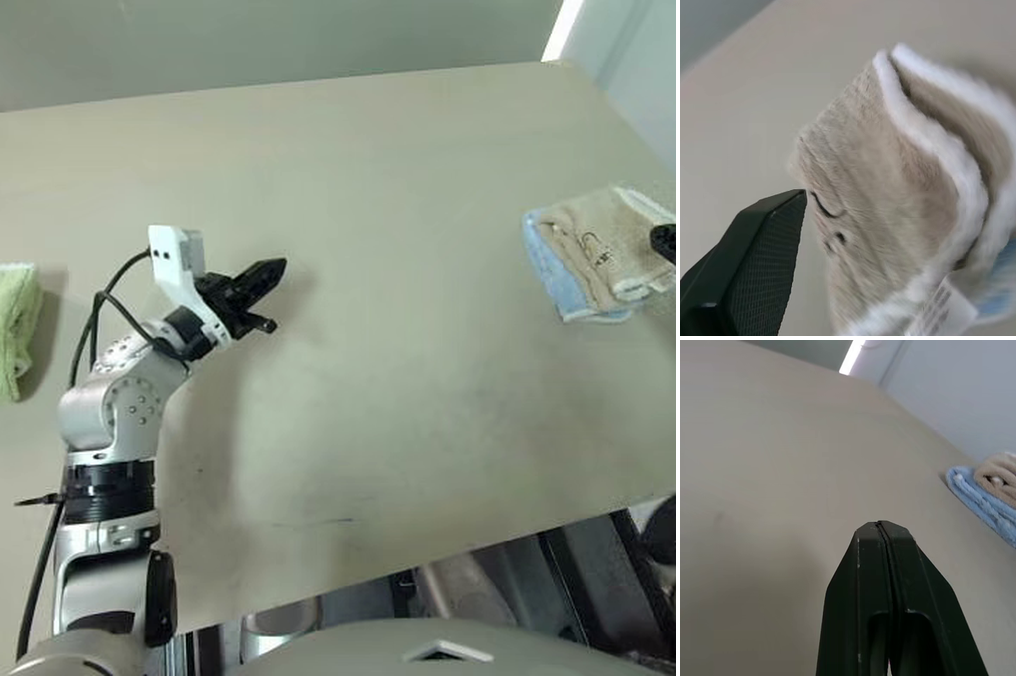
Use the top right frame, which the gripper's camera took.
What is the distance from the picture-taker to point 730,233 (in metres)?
0.073

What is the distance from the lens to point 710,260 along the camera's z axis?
0.218 feet

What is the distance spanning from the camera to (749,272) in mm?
67

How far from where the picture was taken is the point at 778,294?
0.081m

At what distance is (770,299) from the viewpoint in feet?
0.250

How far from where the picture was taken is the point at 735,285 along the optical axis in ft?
0.204
